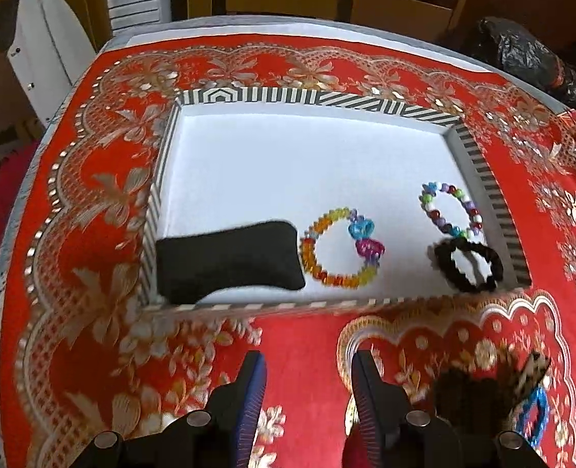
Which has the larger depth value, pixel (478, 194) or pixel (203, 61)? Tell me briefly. Probably pixel (203, 61).
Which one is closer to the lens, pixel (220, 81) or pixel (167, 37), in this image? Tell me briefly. Going with pixel (220, 81).
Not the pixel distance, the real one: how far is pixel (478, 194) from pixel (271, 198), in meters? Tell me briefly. Roughly 0.232 m.
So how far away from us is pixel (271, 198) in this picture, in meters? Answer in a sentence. The depth is 0.278 m.
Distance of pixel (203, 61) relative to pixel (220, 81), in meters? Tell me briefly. ~0.069 m
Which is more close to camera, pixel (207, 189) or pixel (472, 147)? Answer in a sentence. The nearer one is pixel (207, 189).
